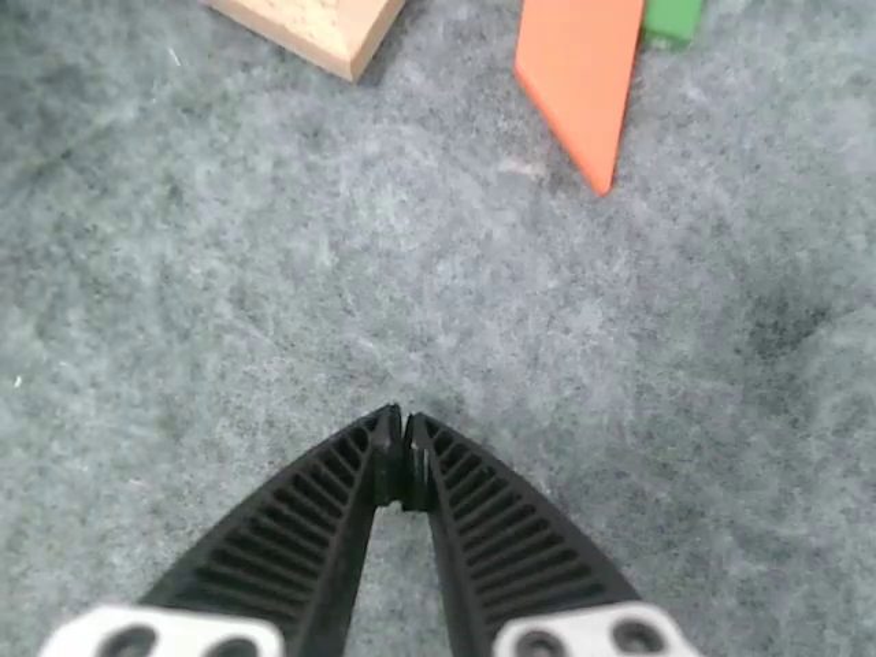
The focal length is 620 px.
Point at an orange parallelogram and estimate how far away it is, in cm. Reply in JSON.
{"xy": [582, 70], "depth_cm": 15.1}
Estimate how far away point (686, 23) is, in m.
0.159
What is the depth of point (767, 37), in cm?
16.3
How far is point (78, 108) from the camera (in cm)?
15.4
